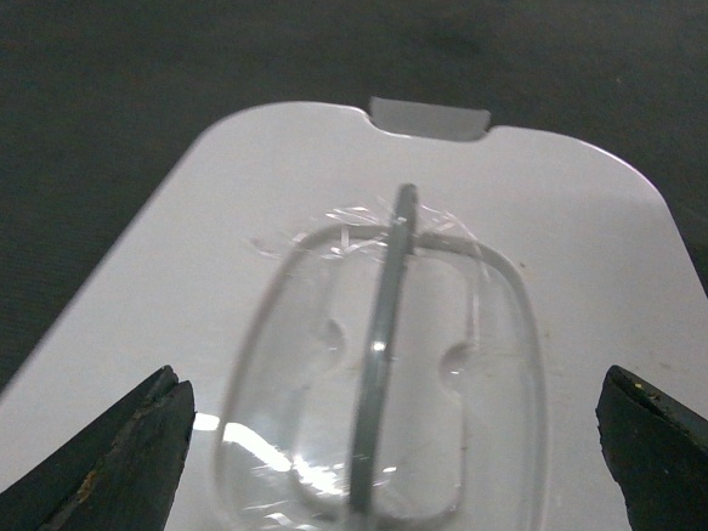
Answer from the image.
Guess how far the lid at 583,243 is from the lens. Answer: I'd say 200 millimetres.
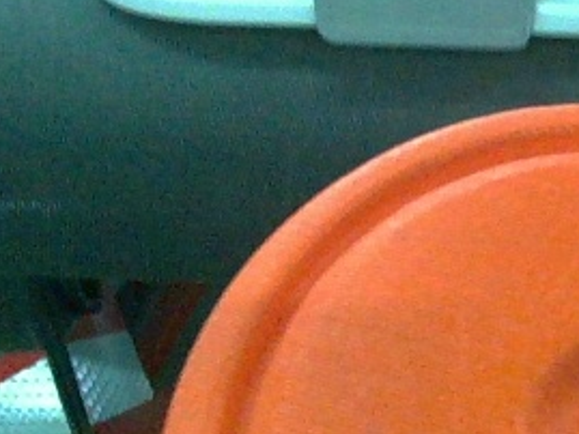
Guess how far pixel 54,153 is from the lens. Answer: I'd say 276 millimetres.
